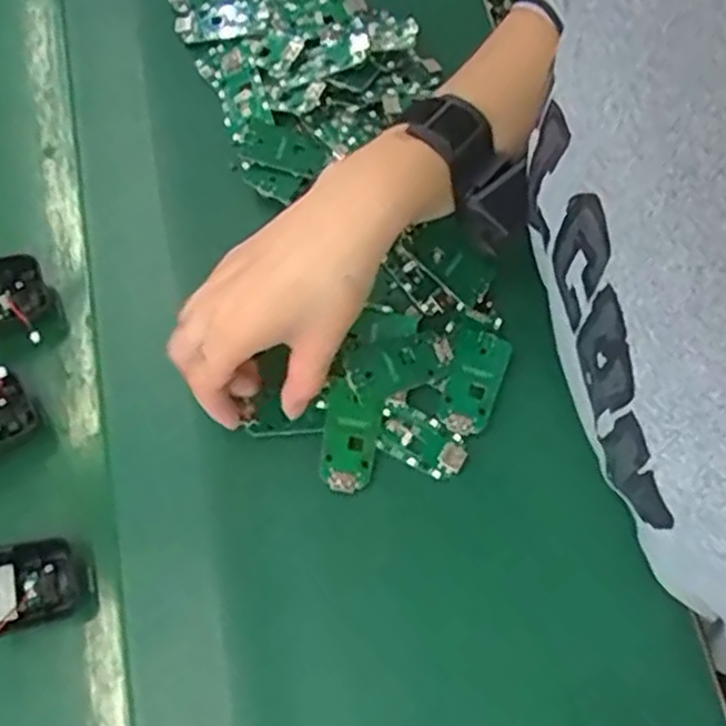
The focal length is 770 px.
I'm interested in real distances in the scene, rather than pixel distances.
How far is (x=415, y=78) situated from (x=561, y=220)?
242mm

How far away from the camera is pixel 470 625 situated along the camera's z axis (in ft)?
1.368

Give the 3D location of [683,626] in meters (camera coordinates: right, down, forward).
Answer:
(0.168, 0.138, 0.405)

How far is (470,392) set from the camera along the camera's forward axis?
450 millimetres

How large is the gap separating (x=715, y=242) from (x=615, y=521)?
0.229 metres

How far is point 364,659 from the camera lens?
1.349ft

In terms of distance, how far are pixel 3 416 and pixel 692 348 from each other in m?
0.368

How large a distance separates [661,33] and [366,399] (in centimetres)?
24.4

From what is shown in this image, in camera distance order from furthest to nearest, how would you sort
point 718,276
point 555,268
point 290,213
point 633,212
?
point 290,213
point 555,268
point 633,212
point 718,276

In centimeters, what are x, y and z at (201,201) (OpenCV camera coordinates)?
(-12.8, -12.8, 61.1)

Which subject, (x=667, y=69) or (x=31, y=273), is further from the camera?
(x=31, y=273)

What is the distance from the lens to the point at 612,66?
0.279 metres

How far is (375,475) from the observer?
1.431 feet

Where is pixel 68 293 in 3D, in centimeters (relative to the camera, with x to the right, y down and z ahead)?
(-18.4, -4.3, 48.1)

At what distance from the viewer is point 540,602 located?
1.371 ft

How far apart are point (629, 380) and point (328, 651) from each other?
0.226 metres

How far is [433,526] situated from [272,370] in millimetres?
126

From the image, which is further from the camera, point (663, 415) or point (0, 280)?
point (0, 280)

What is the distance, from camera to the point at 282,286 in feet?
1.211

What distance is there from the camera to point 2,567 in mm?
407

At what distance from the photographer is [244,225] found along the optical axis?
0.652 meters

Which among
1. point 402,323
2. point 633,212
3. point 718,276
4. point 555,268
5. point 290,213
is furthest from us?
point 402,323

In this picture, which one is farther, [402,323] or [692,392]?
[402,323]
